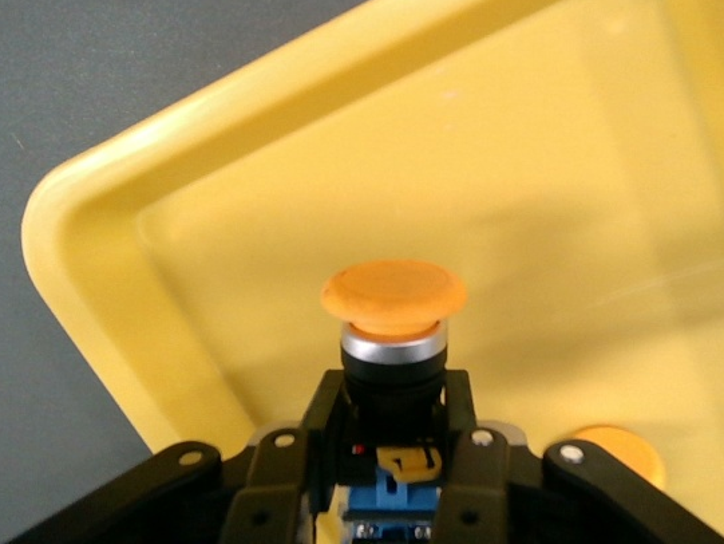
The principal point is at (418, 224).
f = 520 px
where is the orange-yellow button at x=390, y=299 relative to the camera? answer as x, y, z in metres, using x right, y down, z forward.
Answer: (-0.007, 0.019, 0.129)
